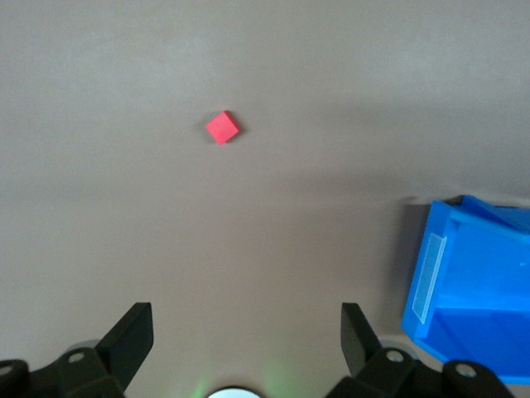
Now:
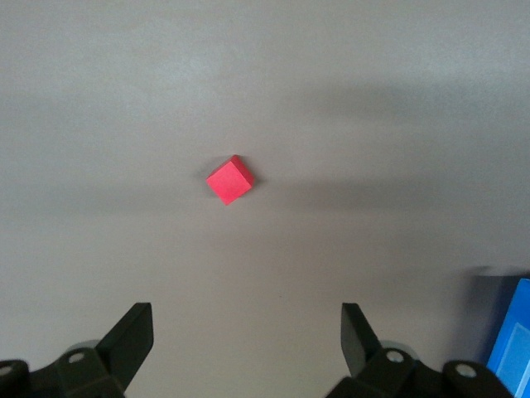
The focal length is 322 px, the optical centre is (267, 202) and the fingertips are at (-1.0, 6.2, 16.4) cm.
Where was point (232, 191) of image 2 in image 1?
[224, 134]
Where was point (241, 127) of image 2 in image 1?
[230, 89]
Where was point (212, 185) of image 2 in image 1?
[208, 129]
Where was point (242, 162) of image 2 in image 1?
[231, 115]
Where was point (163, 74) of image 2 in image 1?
[173, 49]
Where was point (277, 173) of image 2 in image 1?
[258, 124]
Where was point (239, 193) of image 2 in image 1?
[229, 136]
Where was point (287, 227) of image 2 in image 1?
[266, 166]
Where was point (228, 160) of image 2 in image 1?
[221, 113]
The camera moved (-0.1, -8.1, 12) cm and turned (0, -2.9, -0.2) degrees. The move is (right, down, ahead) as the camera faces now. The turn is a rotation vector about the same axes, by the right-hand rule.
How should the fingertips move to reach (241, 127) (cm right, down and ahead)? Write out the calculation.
Same point in image 1: (230, 89)
Lens distortion: small
With the camera's turn undone = (230, 89) rotated by (0, 2.9, 0.2) degrees = (247, 89)
Disparity in y = 89 - 127 = -38 px
Pixels from centre = 89 - 202 = -113 px
Depth = (focal length × move down - pixels from centre × move ahead) / disparity = (322 × (-8.1) - (-113) × 12) / (-38) = (-2608.2 - (-1356)) / (-38) = -1252.2 / (-38) = 33.0 cm
Right of the camera = (x - centre x) × depth / focal length = (241 - 267) × 33.0 / 322 = -2.7 cm
Down from the camera = (y - centre y) × depth / focal length = (127 - 202) × 33.0 / 322 = -7.7 cm
From the fingertips = (right, down, depth) - fingertips = (-2.7, -7.7, 33.0) - (-1.0, 6.2, 16.4) = (-1.7, -13.9, 16.6) cm
Would closing now pinch that exact spot? no
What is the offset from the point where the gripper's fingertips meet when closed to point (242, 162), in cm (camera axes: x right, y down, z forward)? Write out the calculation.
Same point in image 1: (231, 115)
Lens distortion: small
With the camera's turn undone = (231, 115) rotated by (0, 2.9, 0.2) degrees = (248, 115)
Disparity in y = 115 - 162 = -47 px
Pixels from centre = 115 - 202 = -87 px
Depth = (focal length × move down - pixels from centre × move ahead) / disparity = (322 × (-8.1) - (-87) × 12) / (-47) = (-2608.2 - (-1044)) / (-47) = -1564.2 / (-47) = 33.3 cm
Right of the camera = (x - centre x) × depth / focal length = (242 - 267) × 33.3 / 322 = -2.6 cm
Down from the camera = (y - centre y) × depth / focal length = (162 - 202) × 33.3 / 322 = -4.1 cm
From the fingertips = (right, down, depth) - fingertips = (-2.6, -4.1, 33.3) - (-1.0, 6.2, 16.4) = (-1.6, -10.3, 16.9) cm
Would closing now pinch that exact spot? no
